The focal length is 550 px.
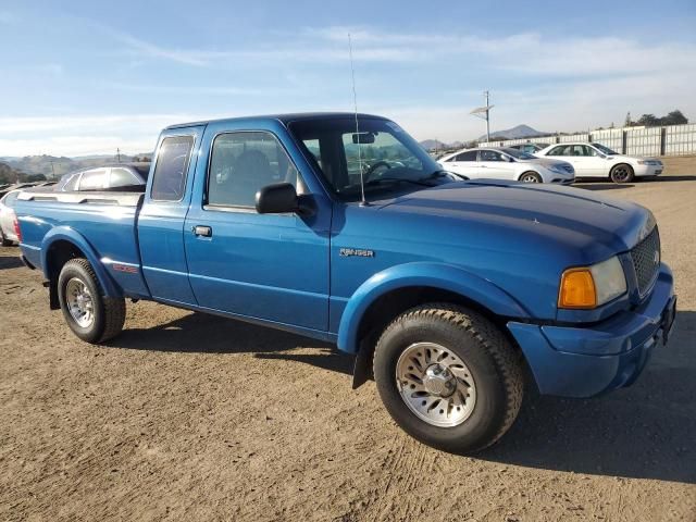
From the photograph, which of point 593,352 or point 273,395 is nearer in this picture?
point 593,352

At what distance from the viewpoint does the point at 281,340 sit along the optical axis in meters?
5.03

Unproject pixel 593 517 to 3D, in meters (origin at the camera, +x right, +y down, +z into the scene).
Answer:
(1.13, 1.18, 2.54)

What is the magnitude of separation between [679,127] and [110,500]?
129 feet

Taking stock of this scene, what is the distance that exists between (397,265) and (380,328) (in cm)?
57

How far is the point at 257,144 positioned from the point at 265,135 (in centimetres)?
10

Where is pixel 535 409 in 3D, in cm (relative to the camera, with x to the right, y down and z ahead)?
(121, 96, 354)

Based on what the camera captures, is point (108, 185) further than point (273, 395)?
Yes

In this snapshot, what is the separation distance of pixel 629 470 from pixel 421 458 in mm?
1077

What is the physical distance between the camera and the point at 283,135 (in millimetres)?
3693

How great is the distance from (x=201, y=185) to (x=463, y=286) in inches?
86.5

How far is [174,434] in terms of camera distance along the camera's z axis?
3.47m

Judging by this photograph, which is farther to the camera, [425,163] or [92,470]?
[425,163]

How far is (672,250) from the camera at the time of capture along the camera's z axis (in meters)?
7.54

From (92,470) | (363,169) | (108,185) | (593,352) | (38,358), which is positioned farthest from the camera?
(108,185)

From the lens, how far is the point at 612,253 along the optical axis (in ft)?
9.22

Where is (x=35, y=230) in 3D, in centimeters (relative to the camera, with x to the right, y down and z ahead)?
(-312, -31, 550)

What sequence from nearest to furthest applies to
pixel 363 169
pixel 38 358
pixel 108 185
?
pixel 363 169 → pixel 38 358 → pixel 108 185

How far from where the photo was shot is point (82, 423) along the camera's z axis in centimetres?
370

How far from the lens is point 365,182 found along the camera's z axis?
373cm

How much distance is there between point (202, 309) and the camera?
4258 millimetres

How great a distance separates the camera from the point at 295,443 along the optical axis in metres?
3.29

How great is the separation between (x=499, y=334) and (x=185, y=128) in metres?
2.90
